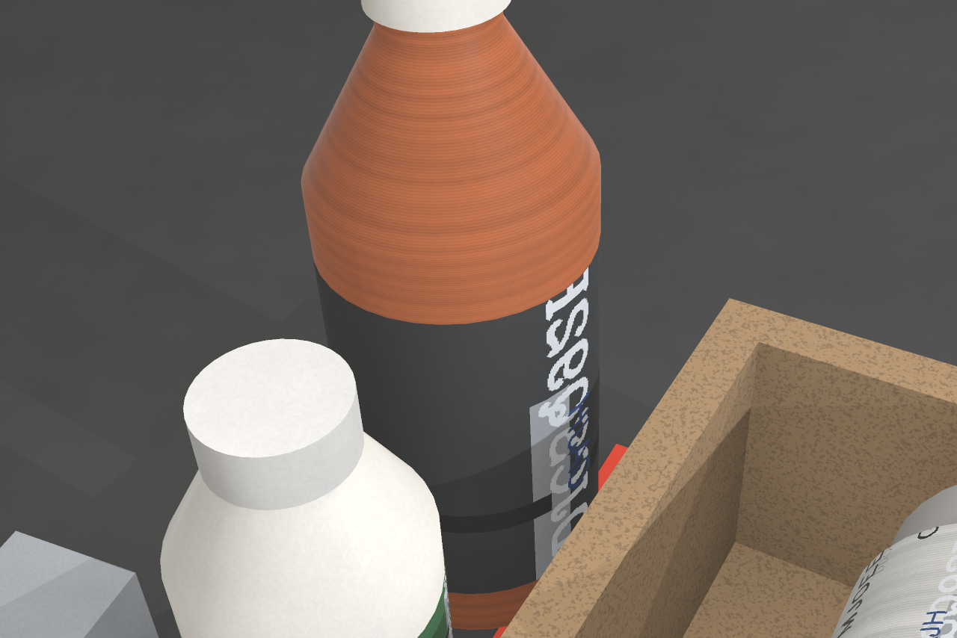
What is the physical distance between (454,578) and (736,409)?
82mm

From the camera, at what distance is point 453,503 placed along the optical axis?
0.297m

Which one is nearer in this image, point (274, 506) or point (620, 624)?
point (274, 506)

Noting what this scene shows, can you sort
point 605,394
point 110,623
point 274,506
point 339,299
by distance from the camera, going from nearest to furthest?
point 274,506 → point 339,299 → point 110,623 → point 605,394

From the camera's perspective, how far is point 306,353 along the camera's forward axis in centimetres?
22.8

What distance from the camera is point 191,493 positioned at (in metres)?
0.233

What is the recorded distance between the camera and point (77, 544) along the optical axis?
0.359m

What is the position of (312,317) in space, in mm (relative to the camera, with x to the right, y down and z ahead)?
(-57, 0, 432)

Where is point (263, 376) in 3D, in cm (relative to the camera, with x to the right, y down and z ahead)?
(-3.8, 1.0, 22.4)

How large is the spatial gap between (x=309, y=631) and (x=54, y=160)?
1.154 feet

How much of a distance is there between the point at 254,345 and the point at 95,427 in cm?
18.6

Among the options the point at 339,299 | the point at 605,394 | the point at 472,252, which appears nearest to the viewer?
the point at 472,252

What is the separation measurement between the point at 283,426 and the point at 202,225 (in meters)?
0.279

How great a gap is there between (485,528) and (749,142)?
25.6 centimetres

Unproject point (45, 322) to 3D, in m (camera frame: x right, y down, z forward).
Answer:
(-0.150, 0.001, 0.438)

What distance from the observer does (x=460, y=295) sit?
0.257 metres

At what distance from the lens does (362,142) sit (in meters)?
0.252

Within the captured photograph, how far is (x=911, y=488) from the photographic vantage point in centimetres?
29.8

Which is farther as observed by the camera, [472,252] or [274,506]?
[472,252]

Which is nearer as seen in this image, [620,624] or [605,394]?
[620,624]

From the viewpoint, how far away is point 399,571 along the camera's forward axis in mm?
230

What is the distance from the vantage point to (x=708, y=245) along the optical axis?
0.451 meters

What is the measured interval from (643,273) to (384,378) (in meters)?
0.184
